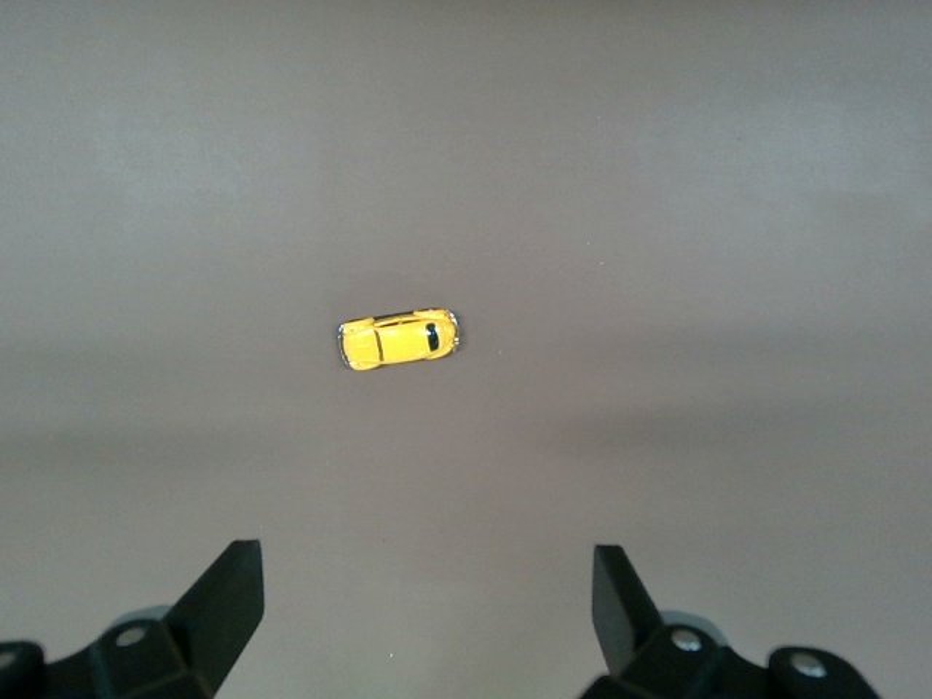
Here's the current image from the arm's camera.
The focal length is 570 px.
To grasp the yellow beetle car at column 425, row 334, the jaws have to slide left.
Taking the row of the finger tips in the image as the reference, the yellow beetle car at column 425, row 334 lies above it.
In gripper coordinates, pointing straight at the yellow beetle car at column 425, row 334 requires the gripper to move up.
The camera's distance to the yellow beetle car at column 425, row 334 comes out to 509 mm.
